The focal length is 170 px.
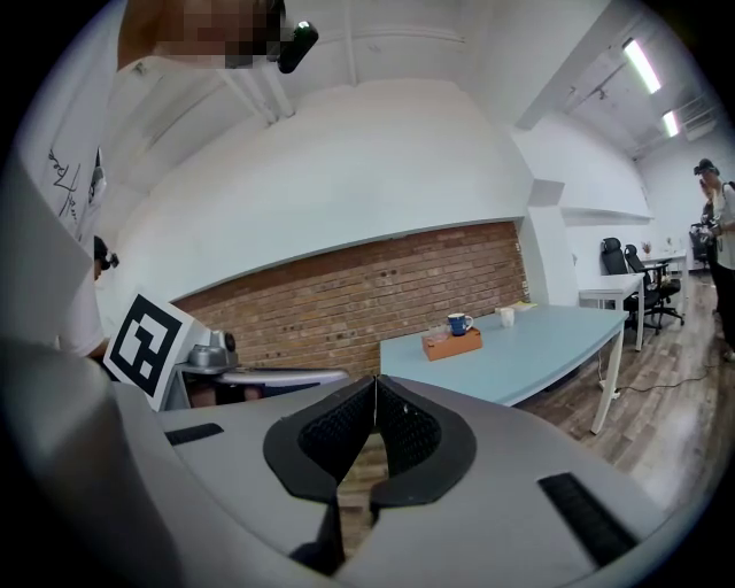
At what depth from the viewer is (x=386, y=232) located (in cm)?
101.2

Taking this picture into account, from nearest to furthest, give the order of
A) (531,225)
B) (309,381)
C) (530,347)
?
(309,381) < (530,347) < (531,225)

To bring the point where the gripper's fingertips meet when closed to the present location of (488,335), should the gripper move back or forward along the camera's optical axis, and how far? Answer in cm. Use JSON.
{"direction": "forward", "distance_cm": 65.7}

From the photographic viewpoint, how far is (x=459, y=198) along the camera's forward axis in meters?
0.997

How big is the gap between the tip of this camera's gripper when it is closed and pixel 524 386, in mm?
518

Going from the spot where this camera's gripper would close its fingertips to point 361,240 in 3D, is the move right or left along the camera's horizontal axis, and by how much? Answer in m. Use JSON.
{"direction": "left", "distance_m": 0.079}

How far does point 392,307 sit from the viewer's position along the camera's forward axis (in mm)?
1144

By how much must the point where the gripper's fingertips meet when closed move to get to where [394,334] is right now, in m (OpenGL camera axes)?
(0.135, -0.229, -1.035)

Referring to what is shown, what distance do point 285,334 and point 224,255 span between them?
0.755 metres

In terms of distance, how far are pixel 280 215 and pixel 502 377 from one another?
1.413 metres

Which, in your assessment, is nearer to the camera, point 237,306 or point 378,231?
point 378,231

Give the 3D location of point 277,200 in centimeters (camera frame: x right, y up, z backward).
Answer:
(-67.7, 63.8, -102.5)

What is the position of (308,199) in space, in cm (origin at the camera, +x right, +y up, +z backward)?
(-44.0, 61.5, -102.0)

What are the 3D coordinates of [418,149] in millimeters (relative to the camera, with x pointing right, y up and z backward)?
(303, 1005, -1002)

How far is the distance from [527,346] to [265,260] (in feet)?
4.832

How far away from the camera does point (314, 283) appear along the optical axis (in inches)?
45.43

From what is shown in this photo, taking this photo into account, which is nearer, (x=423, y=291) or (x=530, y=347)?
(x=530, y=347)

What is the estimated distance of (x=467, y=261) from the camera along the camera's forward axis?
1.134m

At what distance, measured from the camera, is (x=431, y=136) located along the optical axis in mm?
999

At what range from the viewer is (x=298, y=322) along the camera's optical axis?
1.156 metres

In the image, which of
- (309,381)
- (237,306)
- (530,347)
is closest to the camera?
(309,381)

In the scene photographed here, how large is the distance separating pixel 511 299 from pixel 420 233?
2.797 ft

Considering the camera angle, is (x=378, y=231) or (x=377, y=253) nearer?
(x=378, y=231)

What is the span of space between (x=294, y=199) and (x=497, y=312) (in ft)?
5.261

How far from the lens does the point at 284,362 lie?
1158mm

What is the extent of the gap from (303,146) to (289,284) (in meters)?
1.048

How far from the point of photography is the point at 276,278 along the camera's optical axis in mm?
1159
